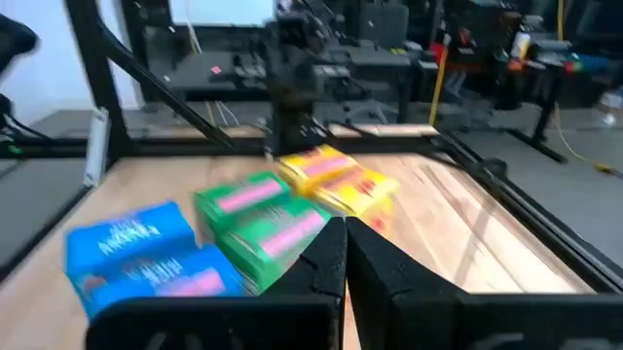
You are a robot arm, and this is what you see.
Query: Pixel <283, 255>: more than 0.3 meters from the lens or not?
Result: no
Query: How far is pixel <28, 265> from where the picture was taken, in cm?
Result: 39.4 centimeters
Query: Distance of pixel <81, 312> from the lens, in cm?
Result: 33.9 centimeters
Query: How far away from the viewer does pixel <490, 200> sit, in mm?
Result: 581 millimeters
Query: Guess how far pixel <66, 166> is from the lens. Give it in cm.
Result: 61.7 centimeters
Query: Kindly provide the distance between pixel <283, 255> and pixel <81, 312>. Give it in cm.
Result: 28.7 centimeters
